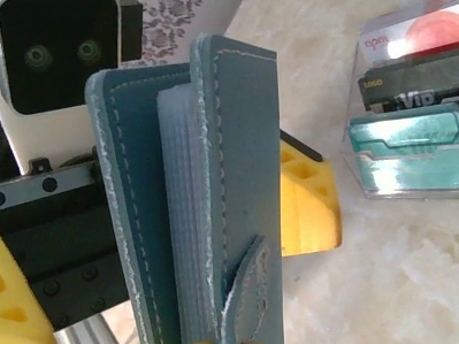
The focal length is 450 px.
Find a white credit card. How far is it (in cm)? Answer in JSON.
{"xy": [449, 25], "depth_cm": 29.9}
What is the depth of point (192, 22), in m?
0.757
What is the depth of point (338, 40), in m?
0.494
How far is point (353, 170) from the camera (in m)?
0.370
